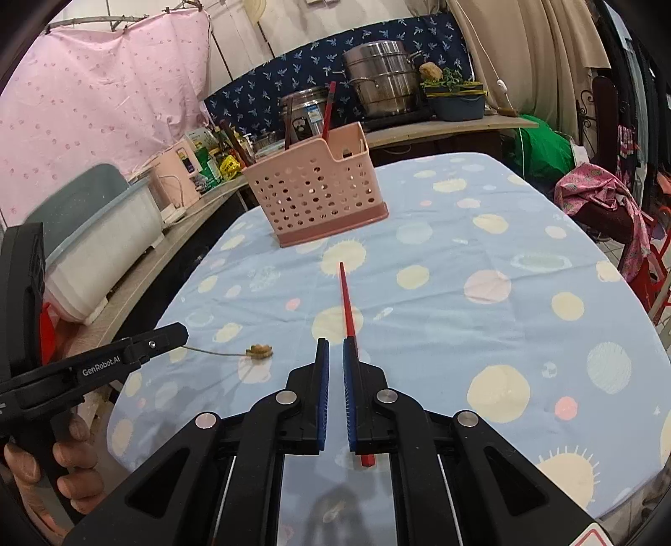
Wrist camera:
lens-to-spot at <427, 363> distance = 18.7 centimetres
distance the spot at <248, 405> to the spot at <262, 415> = 17.0 centimetres
more distant of the spot at <289, 426> / the spot at <429, 263> = the spot at <429, 263>
est. distance the spot at <123, 214> to the spot at <289, 426> = 64.0 centimetres
farther item, the spot at <123, 214> vs the spot at <248, 405> = the spot at <123, 214>
3D distance between the spot at <429, 263> and the spot at <427, 363> = 12.1 centimetres
the spot at <262, 415> distance from lens = 6.8 centimetres
